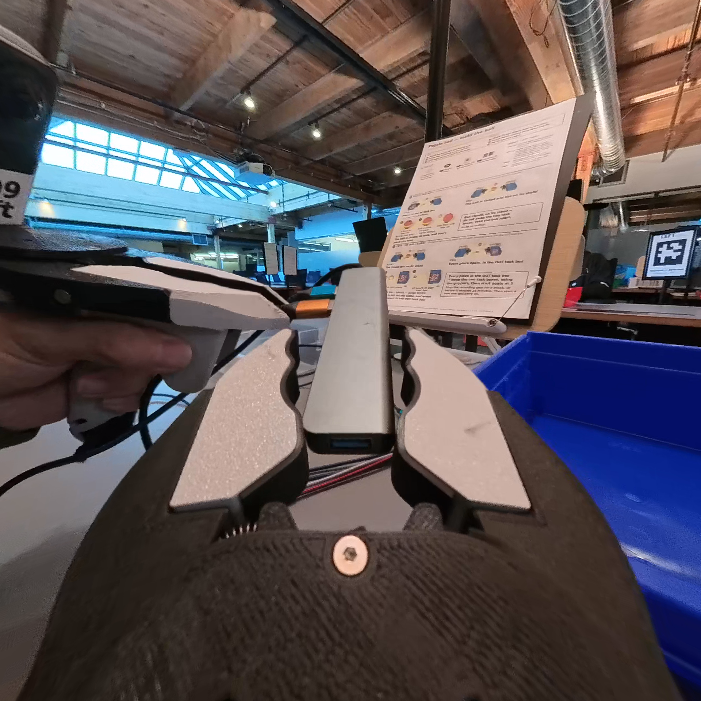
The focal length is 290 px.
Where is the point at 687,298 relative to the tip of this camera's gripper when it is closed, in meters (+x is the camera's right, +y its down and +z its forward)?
(2.556, -0.389, 2.085)

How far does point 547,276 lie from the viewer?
42.7 cm

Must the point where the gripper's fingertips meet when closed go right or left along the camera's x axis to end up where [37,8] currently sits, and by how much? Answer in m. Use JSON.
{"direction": "left", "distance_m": 3.002}

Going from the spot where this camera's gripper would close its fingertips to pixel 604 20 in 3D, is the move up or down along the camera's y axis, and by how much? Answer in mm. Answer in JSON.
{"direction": "up", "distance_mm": 2429}

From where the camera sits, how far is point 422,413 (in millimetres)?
83

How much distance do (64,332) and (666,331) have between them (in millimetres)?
1867

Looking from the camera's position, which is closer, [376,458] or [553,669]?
[553,669]

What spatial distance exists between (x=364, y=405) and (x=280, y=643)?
6.1cm

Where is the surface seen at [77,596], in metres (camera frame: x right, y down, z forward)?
(-0.045, 0.040, 0.048)

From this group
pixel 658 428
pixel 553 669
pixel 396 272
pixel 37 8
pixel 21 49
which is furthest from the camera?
pixel 37 8

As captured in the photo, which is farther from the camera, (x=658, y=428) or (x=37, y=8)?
(x=37, y=8)

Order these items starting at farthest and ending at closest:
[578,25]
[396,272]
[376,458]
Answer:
[578,25] → [396,272] → [376,458]

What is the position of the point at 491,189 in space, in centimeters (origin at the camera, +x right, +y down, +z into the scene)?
(25.2, -28.9, 52.7)

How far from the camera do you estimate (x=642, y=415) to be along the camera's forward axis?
0.314 meters

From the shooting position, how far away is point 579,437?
0.317 meters

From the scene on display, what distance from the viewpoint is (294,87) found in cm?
414.7

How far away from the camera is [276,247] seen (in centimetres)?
318.1

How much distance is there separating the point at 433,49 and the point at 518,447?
119.1cm

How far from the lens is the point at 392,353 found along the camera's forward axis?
67.1 centimetres

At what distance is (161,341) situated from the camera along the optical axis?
14.0cm

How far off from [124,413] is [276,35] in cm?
471.3

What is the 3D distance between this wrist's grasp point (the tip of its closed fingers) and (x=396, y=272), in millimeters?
473

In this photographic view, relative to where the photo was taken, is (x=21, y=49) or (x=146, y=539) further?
(x=21, y=49)

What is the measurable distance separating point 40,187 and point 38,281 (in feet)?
24.075

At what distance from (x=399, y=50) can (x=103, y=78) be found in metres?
3.846

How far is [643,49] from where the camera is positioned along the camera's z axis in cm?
336.8

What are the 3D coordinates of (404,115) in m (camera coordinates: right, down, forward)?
(0.836, -3.645, 4.563)
